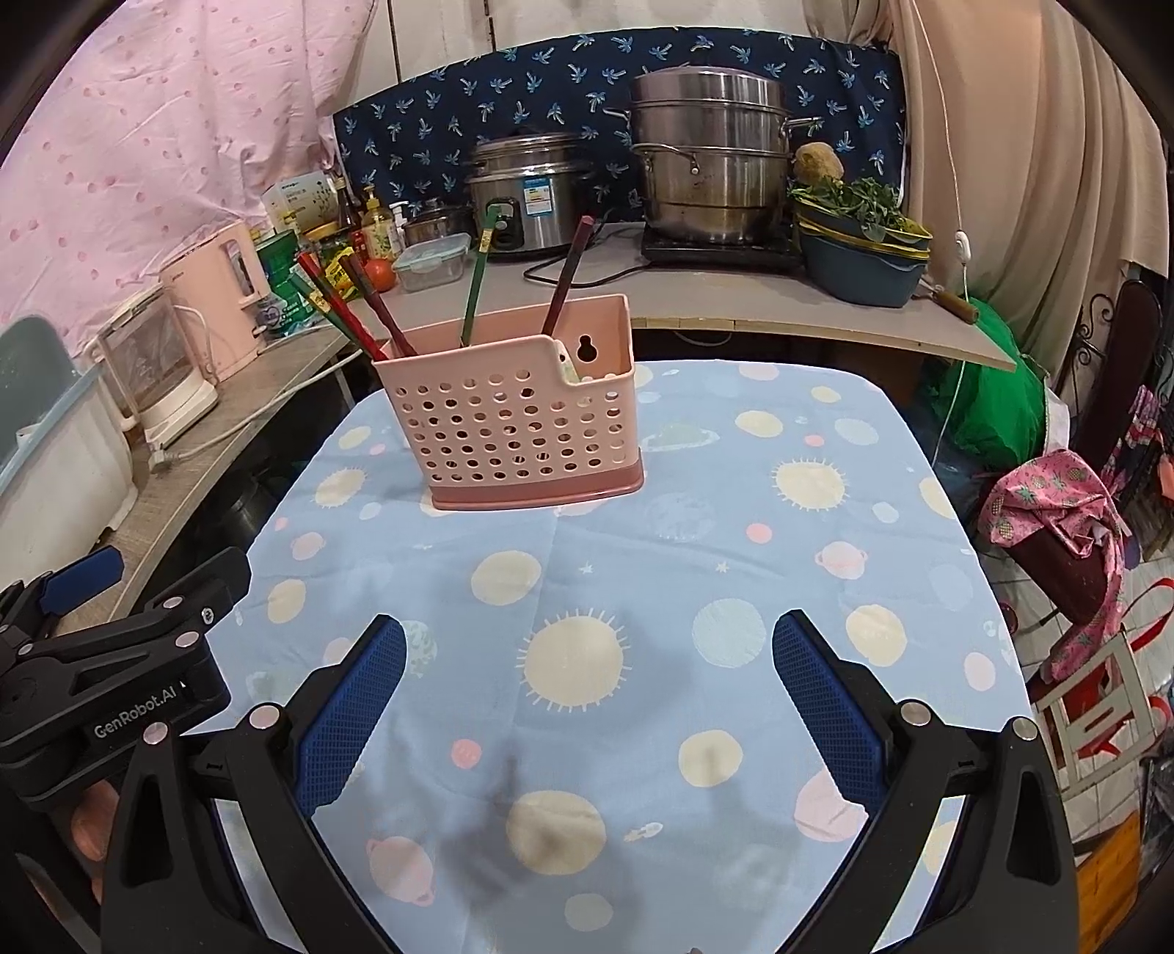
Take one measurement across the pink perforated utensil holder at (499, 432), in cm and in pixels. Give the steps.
Actual span ≈ 16.0 cm
Opposite edges: (497, 311), (527, 507)
Span in the image = sqrt((527 - 497)^2 + (507 - 311)^2) = 198 px
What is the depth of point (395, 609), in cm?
31.1
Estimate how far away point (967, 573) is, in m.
0.264
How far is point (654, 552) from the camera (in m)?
0.322
